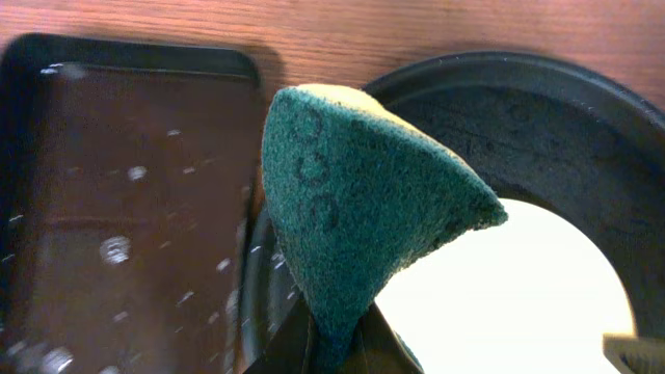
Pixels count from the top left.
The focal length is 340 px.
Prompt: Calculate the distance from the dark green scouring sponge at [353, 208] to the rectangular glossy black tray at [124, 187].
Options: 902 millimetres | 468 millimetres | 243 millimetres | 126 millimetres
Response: 243 millimetres

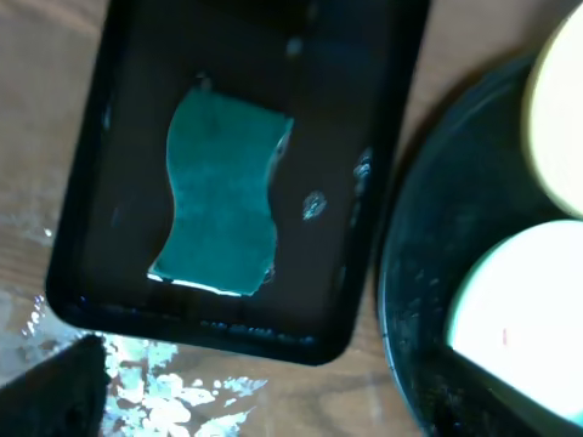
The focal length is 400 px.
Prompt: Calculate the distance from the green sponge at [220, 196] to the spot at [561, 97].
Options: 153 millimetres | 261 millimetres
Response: 261 millimetres

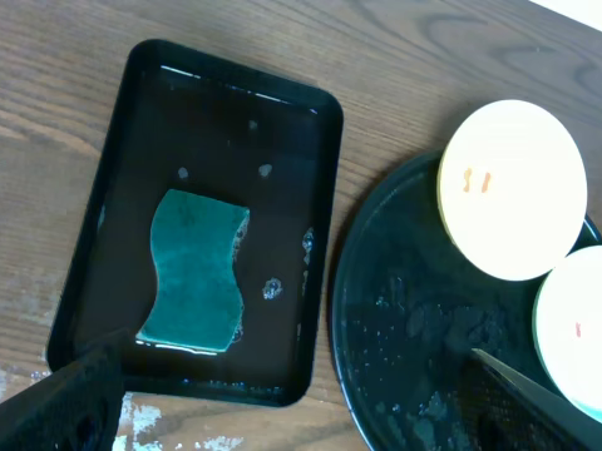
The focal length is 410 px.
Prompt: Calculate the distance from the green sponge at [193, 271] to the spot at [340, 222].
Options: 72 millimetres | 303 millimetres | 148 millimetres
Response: 148 millimetres

